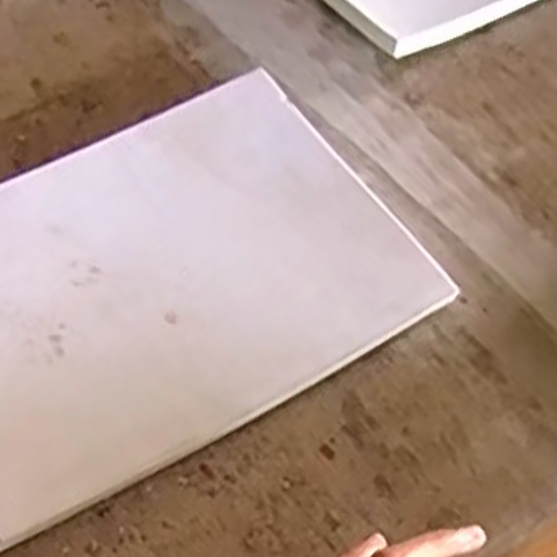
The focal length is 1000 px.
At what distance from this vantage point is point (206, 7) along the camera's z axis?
684 millimetres

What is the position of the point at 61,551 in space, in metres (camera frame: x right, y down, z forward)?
(-0.101, 0.127, 0.448)

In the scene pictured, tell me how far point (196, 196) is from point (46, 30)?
0.183m

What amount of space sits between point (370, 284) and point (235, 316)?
73mm

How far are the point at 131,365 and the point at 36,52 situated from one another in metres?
0.254

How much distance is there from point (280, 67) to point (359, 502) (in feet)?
0.988

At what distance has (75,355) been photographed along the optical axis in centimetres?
49.8

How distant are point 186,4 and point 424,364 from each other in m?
0.307

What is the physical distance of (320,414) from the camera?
0.507 meters

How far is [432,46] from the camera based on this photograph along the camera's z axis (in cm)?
66.2

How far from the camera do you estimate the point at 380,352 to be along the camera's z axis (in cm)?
53.1

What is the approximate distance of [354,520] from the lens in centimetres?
47.4

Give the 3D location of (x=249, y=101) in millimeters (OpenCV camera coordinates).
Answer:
(-18, -103, 603)

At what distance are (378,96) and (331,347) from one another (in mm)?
204

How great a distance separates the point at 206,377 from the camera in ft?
1.622

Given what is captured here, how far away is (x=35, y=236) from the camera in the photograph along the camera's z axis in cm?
54.0

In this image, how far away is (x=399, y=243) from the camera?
546 millimetres

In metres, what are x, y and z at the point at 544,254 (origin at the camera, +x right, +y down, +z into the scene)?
(0.146, -0.011, 0.581)
